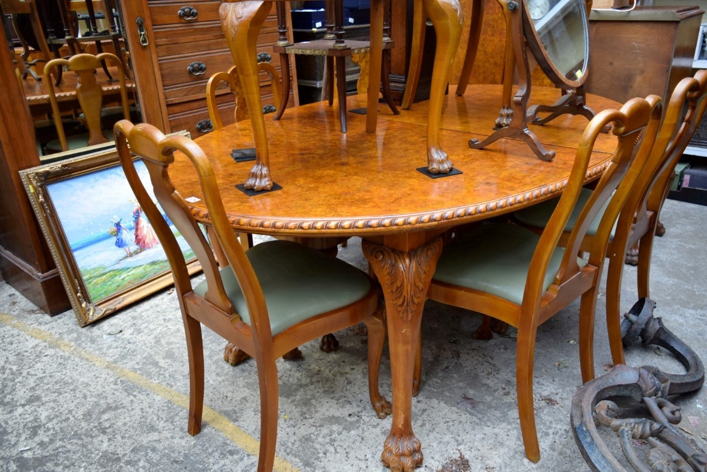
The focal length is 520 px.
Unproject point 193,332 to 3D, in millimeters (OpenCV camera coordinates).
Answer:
(-529, 317, 1701)

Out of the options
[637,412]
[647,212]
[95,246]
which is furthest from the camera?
[95,246]

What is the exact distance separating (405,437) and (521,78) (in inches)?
48.5

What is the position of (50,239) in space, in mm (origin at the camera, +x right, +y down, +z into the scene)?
(-1422, 19, 2422)

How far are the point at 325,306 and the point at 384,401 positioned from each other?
0.57 meters

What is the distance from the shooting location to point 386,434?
70.1 inches

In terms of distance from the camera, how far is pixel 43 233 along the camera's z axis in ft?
7.98

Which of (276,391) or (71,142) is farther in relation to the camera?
(71,142)

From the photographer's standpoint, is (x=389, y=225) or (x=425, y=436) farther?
(x=425, y=436)

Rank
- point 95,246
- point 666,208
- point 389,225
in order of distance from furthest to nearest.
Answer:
point 666,208 → point 95,246 → point 389,225

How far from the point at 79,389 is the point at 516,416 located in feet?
5.56

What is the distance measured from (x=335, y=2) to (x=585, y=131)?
1.40 meters

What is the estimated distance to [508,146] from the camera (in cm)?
186

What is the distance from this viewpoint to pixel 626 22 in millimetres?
2865

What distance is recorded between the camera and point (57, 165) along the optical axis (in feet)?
7.93

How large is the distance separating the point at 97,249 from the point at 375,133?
153 cm

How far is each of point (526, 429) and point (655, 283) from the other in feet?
4.90

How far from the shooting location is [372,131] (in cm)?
211

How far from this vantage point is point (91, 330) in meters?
2.46

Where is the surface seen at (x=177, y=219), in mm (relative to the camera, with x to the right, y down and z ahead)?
(-471, -44, 1379)

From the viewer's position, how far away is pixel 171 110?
2932 mm

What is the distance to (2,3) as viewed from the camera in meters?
2.14
